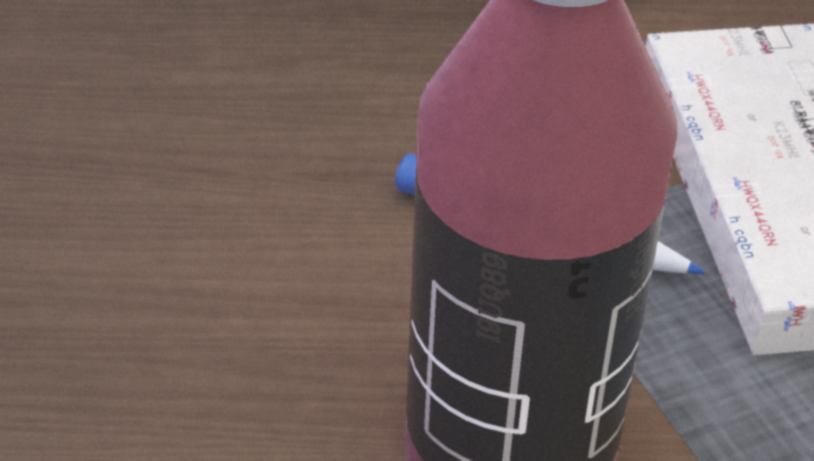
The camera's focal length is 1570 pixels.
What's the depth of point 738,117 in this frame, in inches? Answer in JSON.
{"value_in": 21.6}
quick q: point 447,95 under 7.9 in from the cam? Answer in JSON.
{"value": false}
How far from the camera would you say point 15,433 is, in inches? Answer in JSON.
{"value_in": 18.3}
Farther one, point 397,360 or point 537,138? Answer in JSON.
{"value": "point 397,360"}
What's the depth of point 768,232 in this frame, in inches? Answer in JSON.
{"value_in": 19.9}
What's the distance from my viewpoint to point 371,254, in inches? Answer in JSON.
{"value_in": 20.7}
